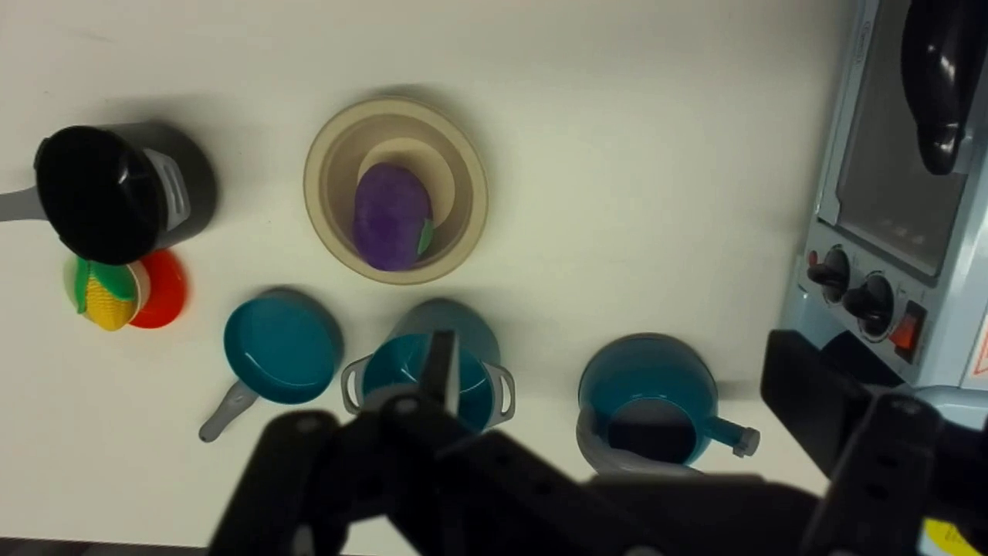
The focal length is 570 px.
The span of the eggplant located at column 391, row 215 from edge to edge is 6.2cm.
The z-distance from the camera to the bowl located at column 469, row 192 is 47.2cm.
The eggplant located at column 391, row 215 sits 44.5cm from the camera.
